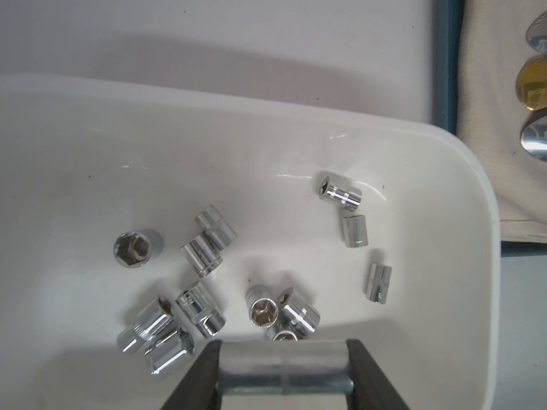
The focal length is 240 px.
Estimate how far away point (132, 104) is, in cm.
9.3
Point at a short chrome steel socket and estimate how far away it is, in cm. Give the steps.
Pixel: (155, 316)
Edge pixels: (135, 315), (154, 336)
Size in pixels = √((154 - 135)² + (336 - 315)²) = 28 px
True size ≈ 1.6 cm
Depth = focal length × true size / size in pixels = 240 × 1.6 / 28 = 13.7 cm
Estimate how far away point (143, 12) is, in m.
0.152
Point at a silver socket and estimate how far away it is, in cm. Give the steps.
Pixel: (195, 301)
Edge pixels: (185, 289), (219, 331)
Size in pixels = √((219 - 185)² + (331 - 289)²) = 54 px
True size ≈ 3.2 cm
Depth = focal length × true size / size in pixels = 240 × 3.2 / 54 = 14.2 cm
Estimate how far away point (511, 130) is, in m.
0.197
